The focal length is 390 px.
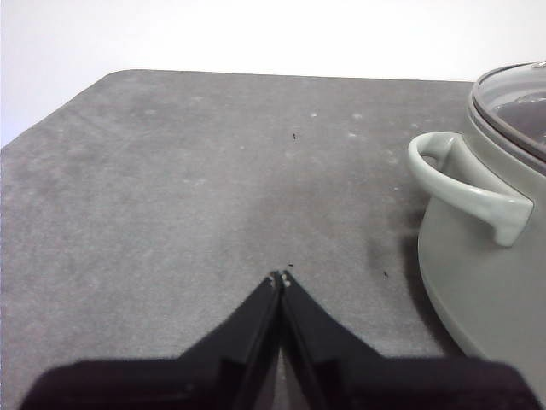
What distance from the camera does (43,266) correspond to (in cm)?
29.4

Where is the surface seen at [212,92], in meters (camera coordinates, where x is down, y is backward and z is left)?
(-0.187, -0.642, 0.110)

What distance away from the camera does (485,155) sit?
19.2 centimetres

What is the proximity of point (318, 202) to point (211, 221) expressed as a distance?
4.18 inches

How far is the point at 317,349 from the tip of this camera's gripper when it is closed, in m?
0.043

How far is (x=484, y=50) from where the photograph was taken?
711 mm

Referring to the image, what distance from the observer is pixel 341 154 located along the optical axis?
0.468m

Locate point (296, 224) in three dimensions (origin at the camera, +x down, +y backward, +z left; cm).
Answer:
(1.7, -34.9, -1.5)

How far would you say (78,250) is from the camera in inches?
12.18

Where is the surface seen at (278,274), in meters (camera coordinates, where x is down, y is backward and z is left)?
(0.023, -0.127, 0.000)

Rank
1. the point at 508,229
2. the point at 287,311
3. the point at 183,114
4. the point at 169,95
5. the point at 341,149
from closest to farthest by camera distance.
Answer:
the point at 287,311
the point at 508,229
the point at 341,149
the point at 183,114
the point at 169,95

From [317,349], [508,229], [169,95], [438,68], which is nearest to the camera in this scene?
[317,349]

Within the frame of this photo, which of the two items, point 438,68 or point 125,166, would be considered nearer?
point 125,166

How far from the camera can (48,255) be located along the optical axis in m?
0.303

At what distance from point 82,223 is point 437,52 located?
2.175 feet

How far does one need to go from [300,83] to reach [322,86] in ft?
0.136

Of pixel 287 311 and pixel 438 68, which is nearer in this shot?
pixel 287 311

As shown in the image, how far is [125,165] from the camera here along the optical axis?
428mm

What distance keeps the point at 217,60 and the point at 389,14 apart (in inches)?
12.47

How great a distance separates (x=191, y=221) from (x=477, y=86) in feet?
0.797

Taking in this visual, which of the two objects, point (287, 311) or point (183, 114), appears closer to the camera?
point (287, 311)

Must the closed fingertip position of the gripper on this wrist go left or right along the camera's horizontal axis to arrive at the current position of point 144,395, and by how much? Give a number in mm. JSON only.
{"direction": "left", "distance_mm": 19}

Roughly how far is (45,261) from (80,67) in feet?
1.855

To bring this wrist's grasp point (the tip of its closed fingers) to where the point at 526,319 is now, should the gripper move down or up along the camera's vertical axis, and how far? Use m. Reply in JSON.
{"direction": "down", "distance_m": 0.022}

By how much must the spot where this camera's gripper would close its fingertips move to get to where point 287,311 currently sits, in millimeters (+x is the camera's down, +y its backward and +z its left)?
(-2, 22, -1)

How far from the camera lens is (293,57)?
72.1 centimetres

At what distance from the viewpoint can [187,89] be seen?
65.1 centimetres
